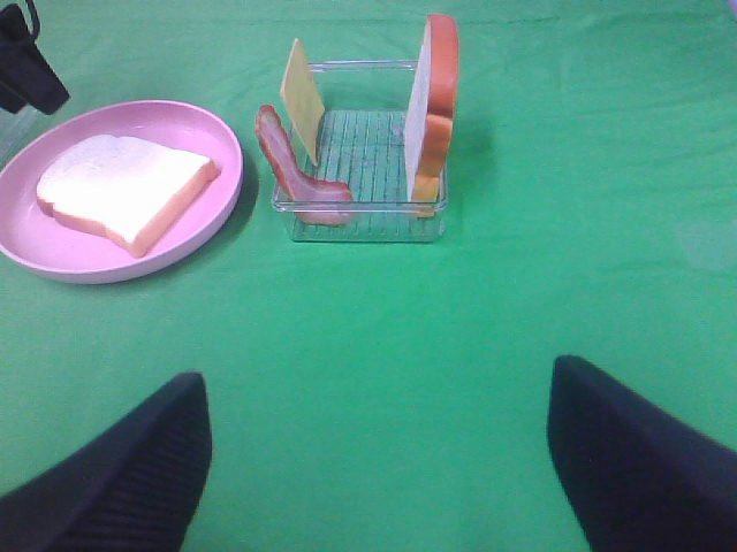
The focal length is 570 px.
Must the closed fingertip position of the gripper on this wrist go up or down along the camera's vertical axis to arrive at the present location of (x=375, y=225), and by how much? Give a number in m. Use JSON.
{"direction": "up", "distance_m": 0.063}

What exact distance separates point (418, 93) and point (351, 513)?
0.30 metres

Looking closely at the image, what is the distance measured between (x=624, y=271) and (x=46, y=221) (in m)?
0.46

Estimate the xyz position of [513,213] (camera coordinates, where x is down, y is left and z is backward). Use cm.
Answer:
(-3.5, -11.8, -47.3)

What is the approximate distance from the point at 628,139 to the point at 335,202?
27.8 cm

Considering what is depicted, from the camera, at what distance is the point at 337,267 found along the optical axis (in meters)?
0.45

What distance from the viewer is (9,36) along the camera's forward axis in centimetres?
39.0

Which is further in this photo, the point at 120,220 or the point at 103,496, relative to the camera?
the point at 120,220

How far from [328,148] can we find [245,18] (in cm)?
27.1

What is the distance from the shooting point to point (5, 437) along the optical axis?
0.37 meters

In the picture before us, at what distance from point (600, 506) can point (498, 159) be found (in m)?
0.44

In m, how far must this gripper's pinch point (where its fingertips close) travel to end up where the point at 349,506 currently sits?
0.24

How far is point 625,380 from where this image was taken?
0.37 metres

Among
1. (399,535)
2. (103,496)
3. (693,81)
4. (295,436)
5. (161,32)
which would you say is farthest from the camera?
(161,32)

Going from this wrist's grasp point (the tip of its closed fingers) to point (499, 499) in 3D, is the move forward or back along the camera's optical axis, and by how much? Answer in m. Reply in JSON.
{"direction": "forward", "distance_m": 0.216}

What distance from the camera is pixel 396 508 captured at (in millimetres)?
332

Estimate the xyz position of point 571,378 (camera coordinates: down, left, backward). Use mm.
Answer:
(23, -37, -107)

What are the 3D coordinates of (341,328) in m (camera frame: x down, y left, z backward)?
(0.052, 0.019, -0.411)

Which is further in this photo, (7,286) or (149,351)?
(7,286)

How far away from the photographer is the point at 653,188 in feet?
1.58

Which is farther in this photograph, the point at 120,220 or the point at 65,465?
the point at 120,220

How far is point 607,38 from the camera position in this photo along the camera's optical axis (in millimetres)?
629

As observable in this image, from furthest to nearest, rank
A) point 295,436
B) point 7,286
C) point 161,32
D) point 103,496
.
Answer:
1. point 161,32
2. point 7,286
3. point 295,436
4. point 103,496

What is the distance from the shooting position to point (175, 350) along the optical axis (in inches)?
16.04

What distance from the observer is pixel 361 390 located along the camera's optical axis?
1.245 ft

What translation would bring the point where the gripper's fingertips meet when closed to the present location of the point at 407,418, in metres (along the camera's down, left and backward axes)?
(0.064, -0.020, -0.250)

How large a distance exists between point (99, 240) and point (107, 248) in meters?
0.01
